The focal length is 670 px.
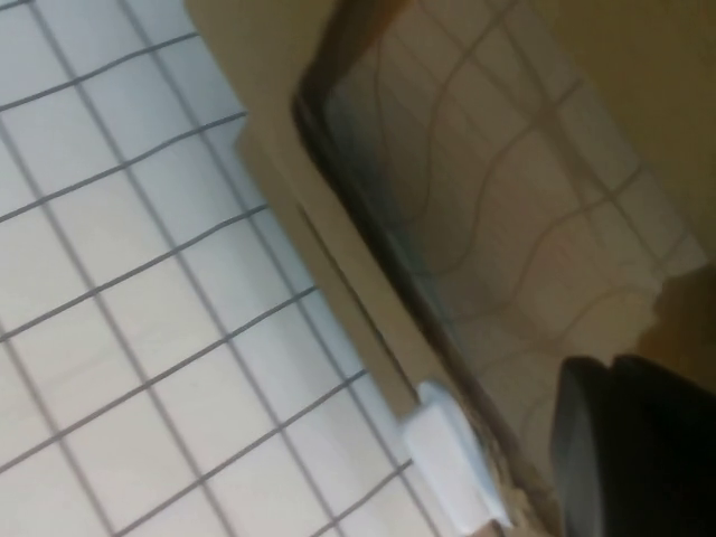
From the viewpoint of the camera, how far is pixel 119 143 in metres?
0.337

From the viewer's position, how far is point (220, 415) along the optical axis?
0.312 meters

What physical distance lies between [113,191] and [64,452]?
123mm

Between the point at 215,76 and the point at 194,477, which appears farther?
the point at 215,76

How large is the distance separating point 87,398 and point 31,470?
3.6 centimetres

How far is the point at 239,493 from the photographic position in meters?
0.305

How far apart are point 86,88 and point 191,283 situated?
113 mm

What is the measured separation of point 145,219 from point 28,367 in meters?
0.085

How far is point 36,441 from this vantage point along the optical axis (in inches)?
11.35

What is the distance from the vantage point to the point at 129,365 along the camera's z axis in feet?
1.010

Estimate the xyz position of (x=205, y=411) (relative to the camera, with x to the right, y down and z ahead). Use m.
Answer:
(-0.066, 0.062, 0.311)

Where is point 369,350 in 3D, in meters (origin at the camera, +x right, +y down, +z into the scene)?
(0.010, 0.035, 0.317)

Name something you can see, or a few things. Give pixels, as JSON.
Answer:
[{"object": "window", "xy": [502, 213]}]

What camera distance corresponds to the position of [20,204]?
0.315 m

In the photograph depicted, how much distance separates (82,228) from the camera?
32.0cm

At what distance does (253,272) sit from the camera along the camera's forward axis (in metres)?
0.337

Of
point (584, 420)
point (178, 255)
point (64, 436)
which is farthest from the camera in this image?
point (178, 255)

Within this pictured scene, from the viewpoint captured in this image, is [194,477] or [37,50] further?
[37,50]
